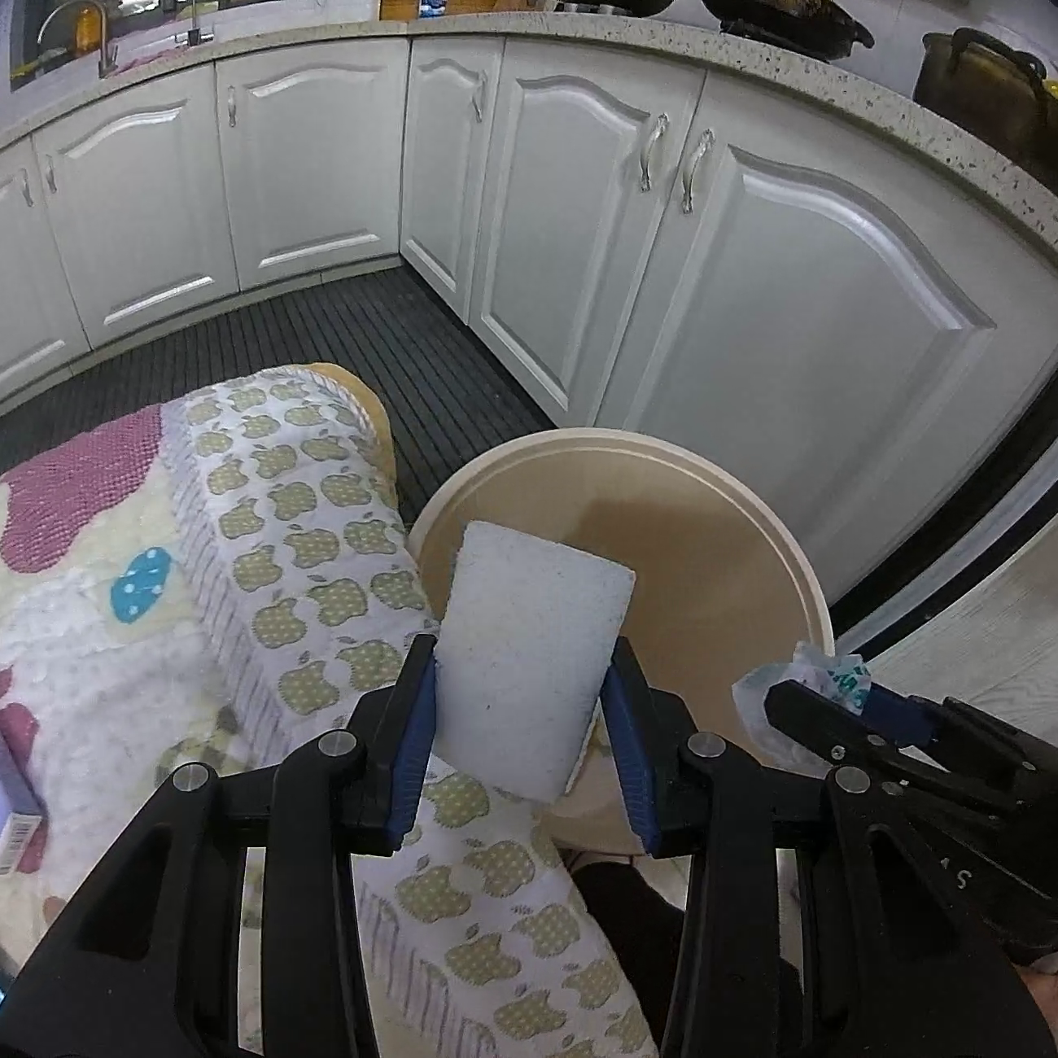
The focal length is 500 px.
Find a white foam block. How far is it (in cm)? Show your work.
Location: (534, 611)
Endpoints: (439, 638), (599, 688)
Size in the image = sqrt((599 - 439)**2 + (688 - 638)**2) = 168 px
Physical size ~ 3.7 cm
Depth = focal length * physical size / size in the image = 500 * 3.7 / 168 = 11.0 cm
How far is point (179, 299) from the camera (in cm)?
98.0
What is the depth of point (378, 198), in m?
1.087
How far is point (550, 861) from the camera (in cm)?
13.8
